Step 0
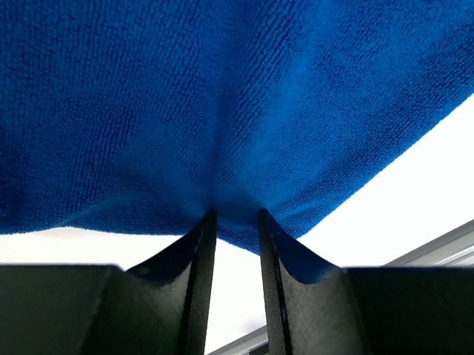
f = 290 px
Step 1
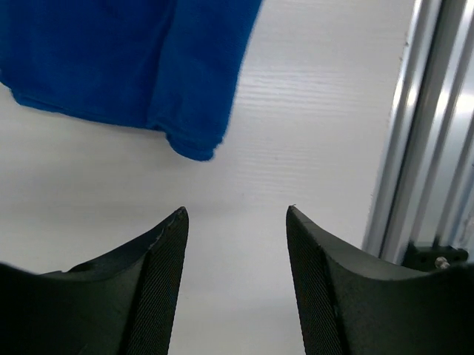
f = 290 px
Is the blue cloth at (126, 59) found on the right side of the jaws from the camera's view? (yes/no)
No.
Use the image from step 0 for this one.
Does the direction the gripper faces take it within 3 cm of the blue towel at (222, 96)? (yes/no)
No.
